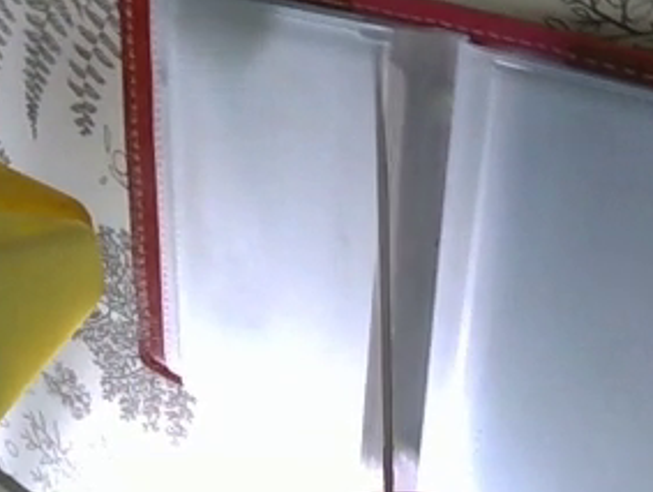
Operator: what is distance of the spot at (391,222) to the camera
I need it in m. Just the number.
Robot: 0.158
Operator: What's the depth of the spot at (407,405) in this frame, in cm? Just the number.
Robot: 17.1
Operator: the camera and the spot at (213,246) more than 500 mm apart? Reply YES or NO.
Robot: NO
